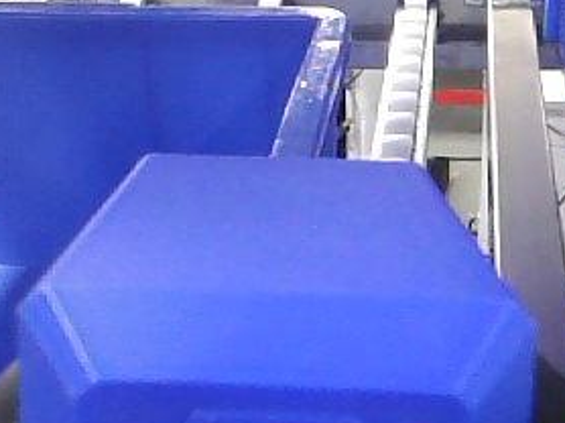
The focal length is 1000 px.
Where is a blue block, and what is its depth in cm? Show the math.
Position in the image: (261, 330)
Edge pixels: (23, 418), (529, 418)
Size in pixels = 529 - 23 = 506 px
Physical size ≈ 4.4 cm
Distance from the camera = focal length × physical size / size in pixels = 1000 × 4.4 / 506 = 8.7 cm
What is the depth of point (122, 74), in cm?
55.4
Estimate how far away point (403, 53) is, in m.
0.92
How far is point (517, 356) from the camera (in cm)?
8.7
